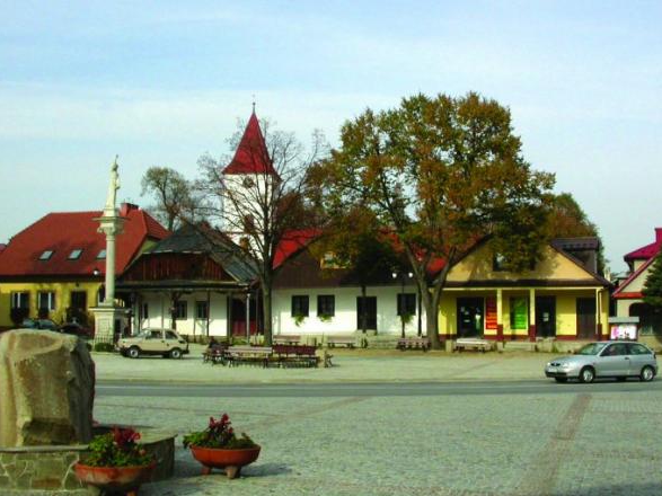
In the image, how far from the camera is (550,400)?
77.9ft

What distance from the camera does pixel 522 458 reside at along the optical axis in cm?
1374

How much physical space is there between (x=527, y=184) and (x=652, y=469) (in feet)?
130

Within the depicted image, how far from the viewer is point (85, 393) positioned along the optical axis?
12.3 m

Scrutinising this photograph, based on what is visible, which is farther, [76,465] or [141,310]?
[141,310]

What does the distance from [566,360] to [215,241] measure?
30.1 metres

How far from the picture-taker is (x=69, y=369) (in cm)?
1187

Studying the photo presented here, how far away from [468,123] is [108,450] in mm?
43724

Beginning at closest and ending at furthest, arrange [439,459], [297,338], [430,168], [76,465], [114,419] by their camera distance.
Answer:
[76,465] → [439,459] → [114,419] → [430,168] → [297,338]

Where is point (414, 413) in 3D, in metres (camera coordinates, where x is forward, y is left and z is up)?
(20.32, -1.83, -3.62)

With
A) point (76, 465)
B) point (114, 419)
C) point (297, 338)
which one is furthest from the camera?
point (297, 338)

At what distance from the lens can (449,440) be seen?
1571 cm

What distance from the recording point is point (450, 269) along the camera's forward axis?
5792 cm

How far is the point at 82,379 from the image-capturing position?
12.2 meters

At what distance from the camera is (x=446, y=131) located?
169 ft

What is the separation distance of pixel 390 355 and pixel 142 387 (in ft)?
76.2

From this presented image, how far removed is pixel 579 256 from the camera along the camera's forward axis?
60514 mm

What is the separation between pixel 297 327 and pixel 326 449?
49.5 metres

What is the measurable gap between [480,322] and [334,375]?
28.1 metres

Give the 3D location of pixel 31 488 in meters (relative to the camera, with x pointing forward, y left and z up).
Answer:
(10.83, 3.53, -2.84)

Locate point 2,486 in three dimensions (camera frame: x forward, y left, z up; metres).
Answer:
(10.86, 3.88, -2.82)

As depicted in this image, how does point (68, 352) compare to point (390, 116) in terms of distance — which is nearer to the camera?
point (68, 352)

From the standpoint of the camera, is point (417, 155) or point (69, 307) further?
point (69, 307)
